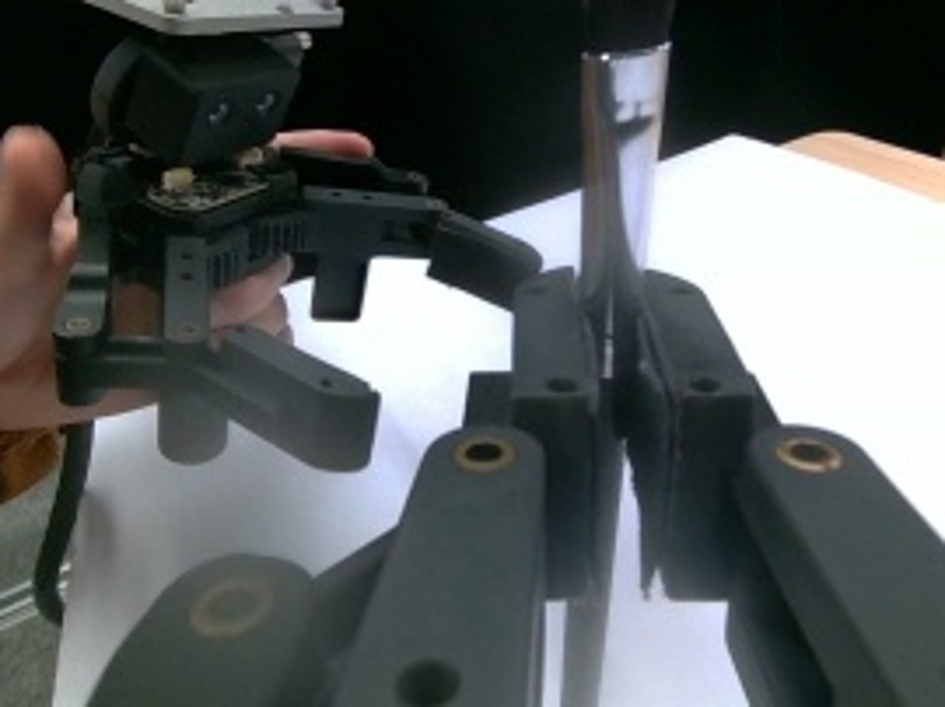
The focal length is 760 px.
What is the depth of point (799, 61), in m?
1.115
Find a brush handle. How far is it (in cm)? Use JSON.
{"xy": [624, 78], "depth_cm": 8.3}
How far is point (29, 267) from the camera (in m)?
0.220
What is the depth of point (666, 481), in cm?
7.7
